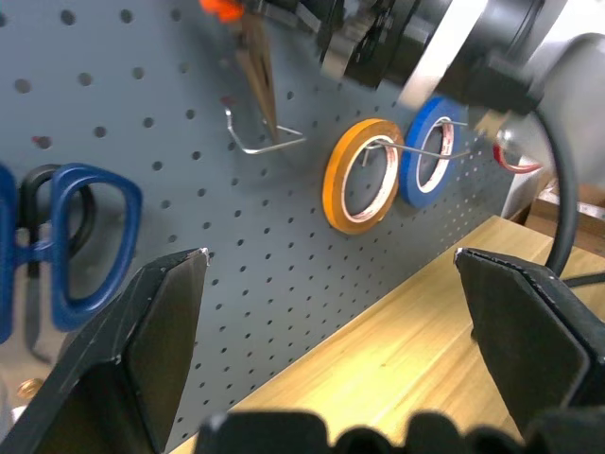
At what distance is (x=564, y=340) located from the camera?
65 mm

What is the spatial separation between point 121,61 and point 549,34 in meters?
0.176

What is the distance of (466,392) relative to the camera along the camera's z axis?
366 millimetres

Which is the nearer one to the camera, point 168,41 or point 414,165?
point 168,41

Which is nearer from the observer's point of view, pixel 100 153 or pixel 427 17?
pixel 427 17

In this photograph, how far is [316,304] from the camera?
0.371 metres

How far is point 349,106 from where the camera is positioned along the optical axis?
28.5cm

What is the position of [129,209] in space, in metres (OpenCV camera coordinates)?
(-0.076, -0.008, 0.163)

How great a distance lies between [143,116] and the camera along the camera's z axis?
186mm

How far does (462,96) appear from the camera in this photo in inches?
5.73

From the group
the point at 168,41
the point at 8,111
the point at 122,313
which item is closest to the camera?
the point at 122,313

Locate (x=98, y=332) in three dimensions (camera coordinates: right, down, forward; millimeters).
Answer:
(-36, 18, 65)

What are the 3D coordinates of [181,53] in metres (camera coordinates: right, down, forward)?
(-0.060, -0.088, 0.186)

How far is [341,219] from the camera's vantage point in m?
0.325

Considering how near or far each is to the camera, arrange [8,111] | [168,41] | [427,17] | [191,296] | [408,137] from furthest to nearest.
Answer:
[408,137], [168,41], [8,111], [427,17], [191,296]

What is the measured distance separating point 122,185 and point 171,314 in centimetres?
10.0

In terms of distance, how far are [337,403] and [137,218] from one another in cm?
27.3

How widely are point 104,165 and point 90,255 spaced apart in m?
0.049

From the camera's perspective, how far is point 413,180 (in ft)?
1.231

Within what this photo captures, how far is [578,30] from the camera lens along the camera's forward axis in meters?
0.130

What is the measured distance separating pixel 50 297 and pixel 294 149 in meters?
0.172

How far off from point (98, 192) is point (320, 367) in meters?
0.283

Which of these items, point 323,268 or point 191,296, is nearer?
point 191,296
